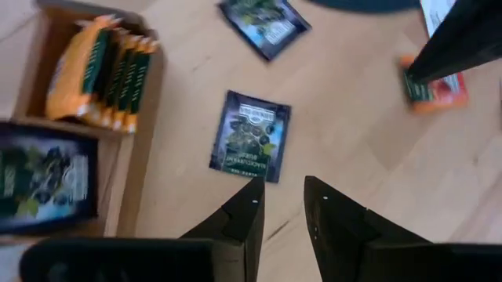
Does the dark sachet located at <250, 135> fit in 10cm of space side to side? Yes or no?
Yes.
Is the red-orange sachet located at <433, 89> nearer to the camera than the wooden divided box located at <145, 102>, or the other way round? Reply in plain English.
Looking at the wooden divided box located at <145, 102> and the red-orange sachet located at <433, 89>, what sits nearer the lens is the wooden divided box.
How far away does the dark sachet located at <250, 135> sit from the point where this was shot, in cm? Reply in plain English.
The range from the camera to the dark sachet located at <250, 135> is 23.6cm.
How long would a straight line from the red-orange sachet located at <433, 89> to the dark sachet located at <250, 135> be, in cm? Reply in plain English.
Measured point to point, the red-orange sachet located at <433, 89> and the dark sachet located at <250, 135> are 20.7cm apart.
